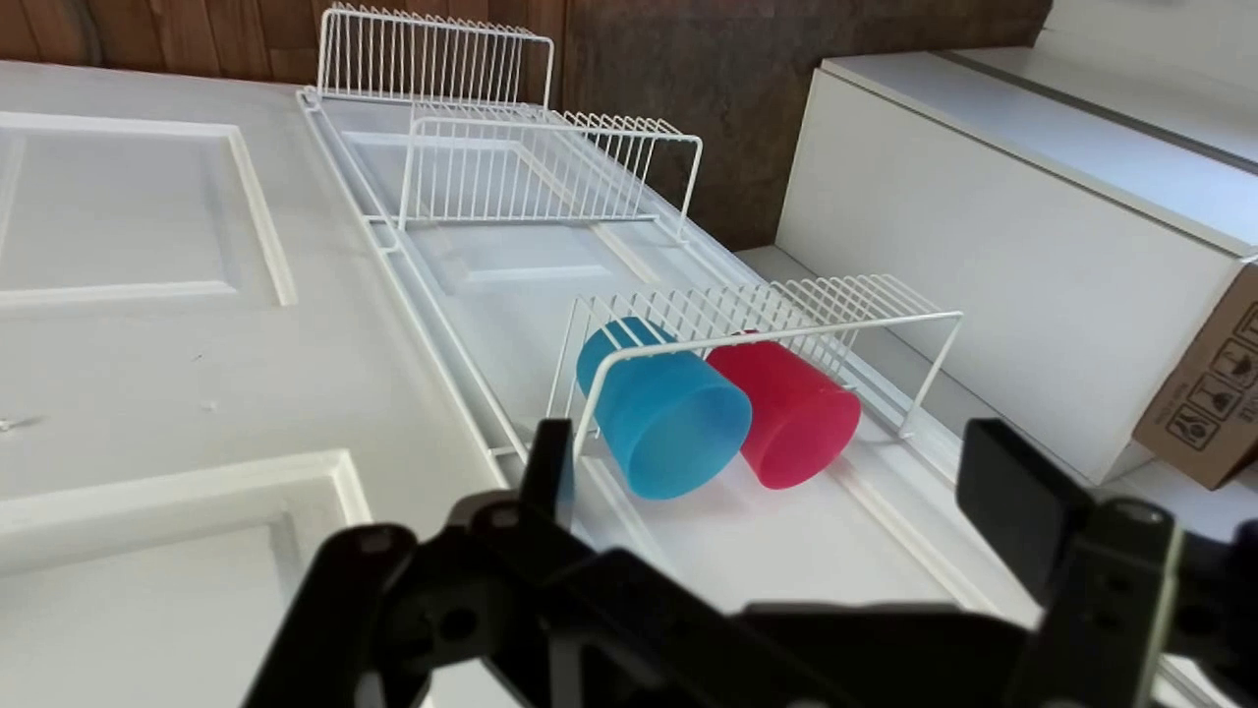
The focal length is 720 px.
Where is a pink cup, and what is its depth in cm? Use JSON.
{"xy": [806, 414], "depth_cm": 40.7}
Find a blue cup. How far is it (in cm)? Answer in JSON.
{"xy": [670, 409], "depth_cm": 35.0}
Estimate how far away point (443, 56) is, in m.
0.95
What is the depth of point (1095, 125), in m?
1.12
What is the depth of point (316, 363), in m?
0.48
